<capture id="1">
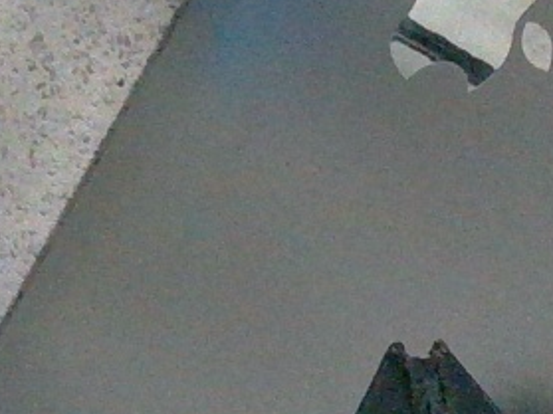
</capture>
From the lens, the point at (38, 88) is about 23.9 centimetres away.
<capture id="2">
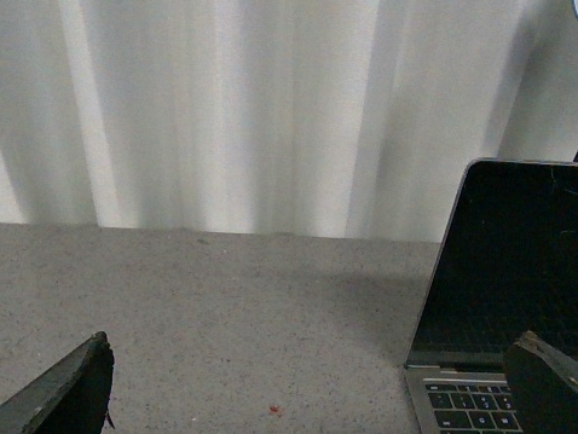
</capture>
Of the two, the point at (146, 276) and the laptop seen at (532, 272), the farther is the point at (146, 276).
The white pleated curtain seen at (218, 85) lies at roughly 54.0 centimetres from the camera.
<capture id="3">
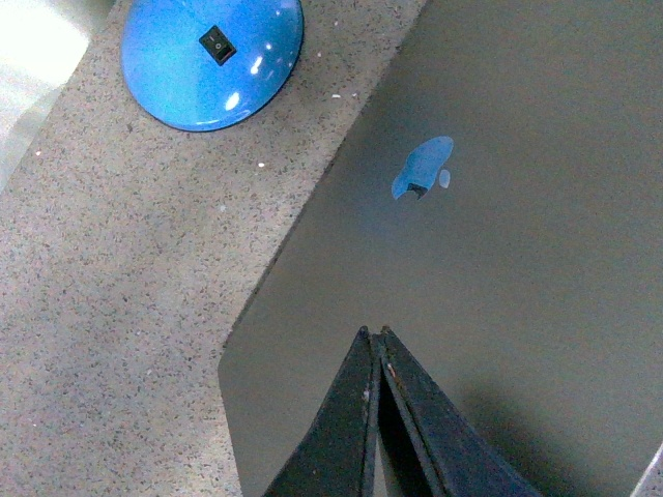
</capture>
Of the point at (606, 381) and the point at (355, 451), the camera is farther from the point at (606, 381).
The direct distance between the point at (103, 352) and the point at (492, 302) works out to 27.4 centimetres.
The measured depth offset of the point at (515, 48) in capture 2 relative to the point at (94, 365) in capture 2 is 45.5 centimetres.
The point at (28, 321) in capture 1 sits 22.5 centimetres from the camera.
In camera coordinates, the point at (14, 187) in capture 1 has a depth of 23.7 centimetres.
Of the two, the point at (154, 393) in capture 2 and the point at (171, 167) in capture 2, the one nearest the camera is the point at (154, 393) in capture 2.
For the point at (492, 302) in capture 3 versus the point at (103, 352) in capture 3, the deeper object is the point at (103, 352) in capture 3.
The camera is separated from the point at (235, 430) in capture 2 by 36.6 centimetres.
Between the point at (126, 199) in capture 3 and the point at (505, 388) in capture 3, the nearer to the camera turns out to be the point at (505, 388) in capture 3.
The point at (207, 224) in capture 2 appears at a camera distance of 64.1 centimetres.
